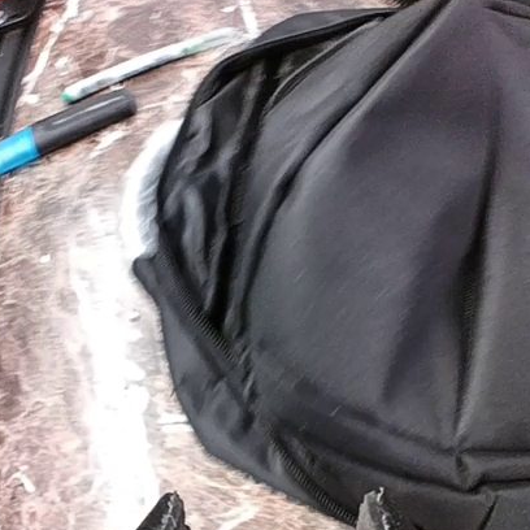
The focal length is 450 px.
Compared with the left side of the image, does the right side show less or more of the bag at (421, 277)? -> more
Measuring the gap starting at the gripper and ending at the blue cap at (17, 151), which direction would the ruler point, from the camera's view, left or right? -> left
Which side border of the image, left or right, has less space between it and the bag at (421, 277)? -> right
